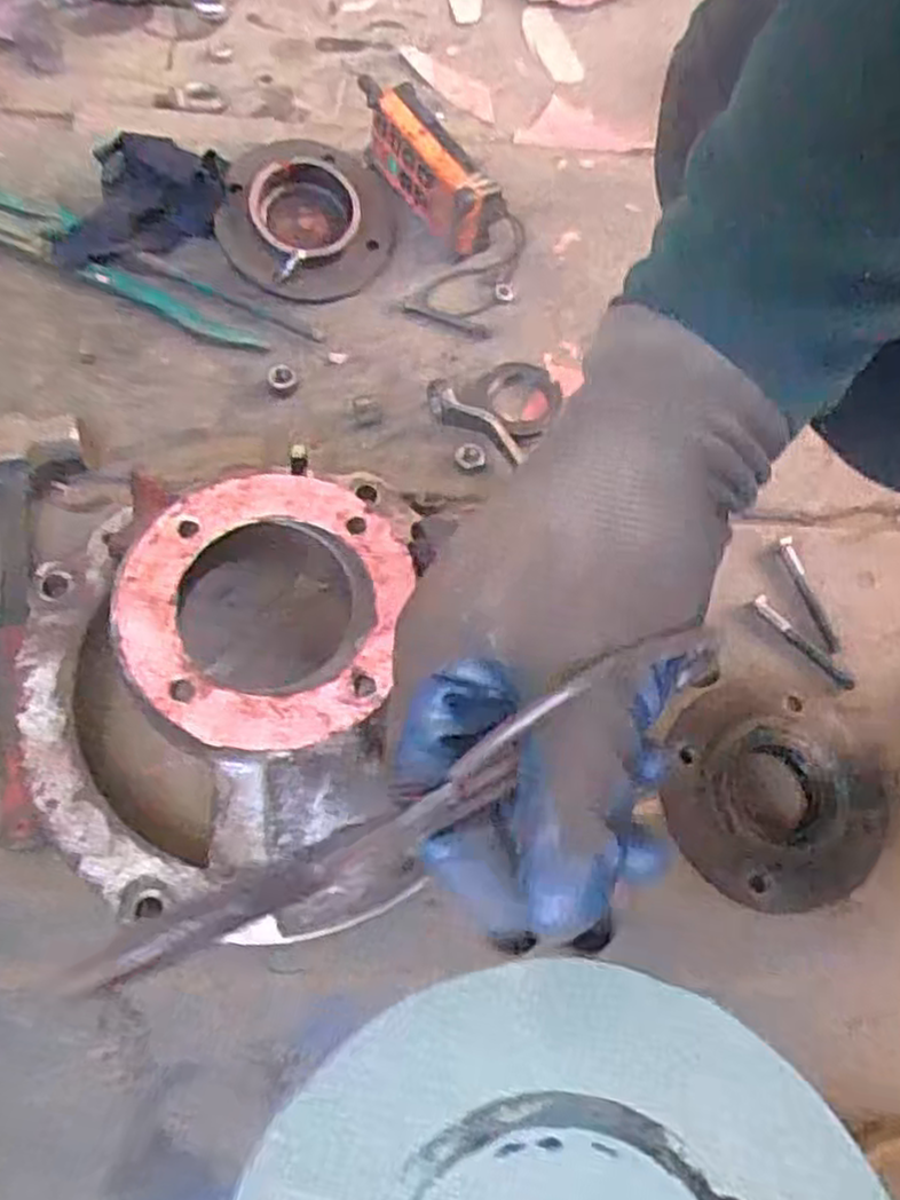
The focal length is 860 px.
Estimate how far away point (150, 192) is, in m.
0.744
